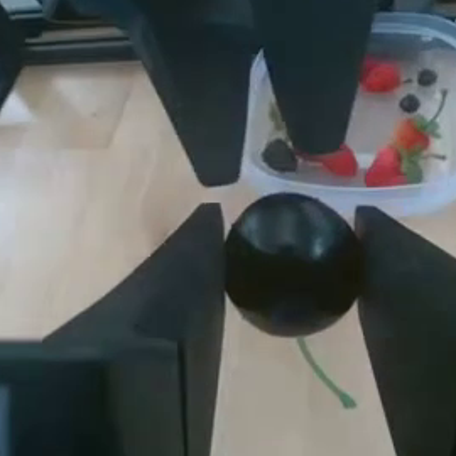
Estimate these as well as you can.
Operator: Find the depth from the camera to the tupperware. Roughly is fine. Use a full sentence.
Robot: The distance between the camera and the tupperware comes out to 409 mm.
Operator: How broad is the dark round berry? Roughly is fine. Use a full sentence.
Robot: To grasp the dark round berry, the gripper must open about 24 mm.
